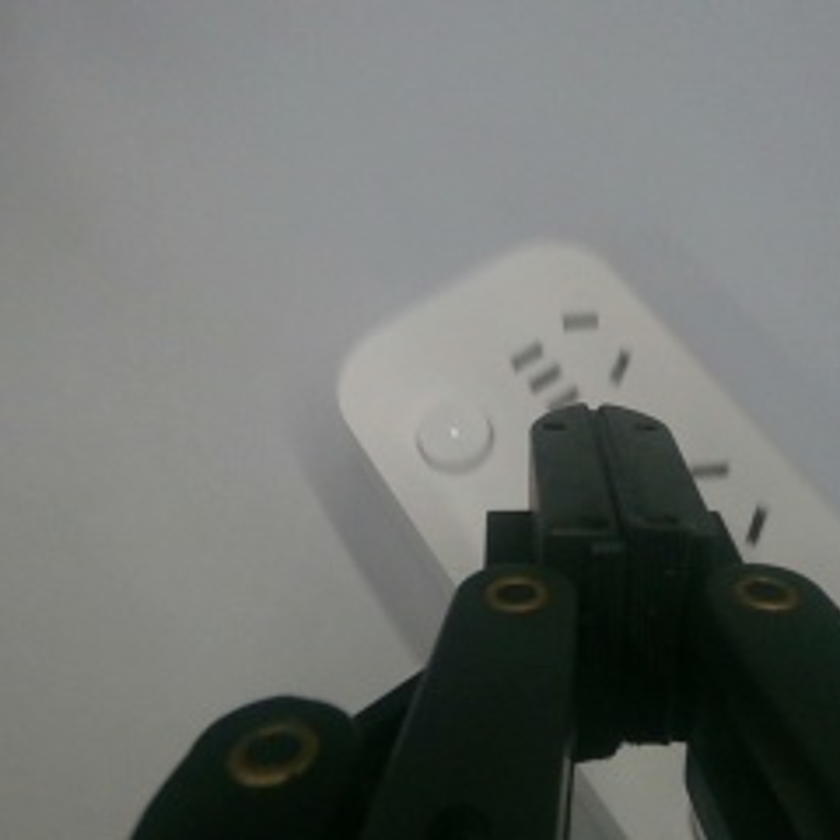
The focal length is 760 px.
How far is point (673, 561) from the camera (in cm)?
7.5
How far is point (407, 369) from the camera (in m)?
0.147
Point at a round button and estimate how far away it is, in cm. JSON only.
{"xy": [456, 435], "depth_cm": 14.1}
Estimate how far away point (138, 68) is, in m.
0.220
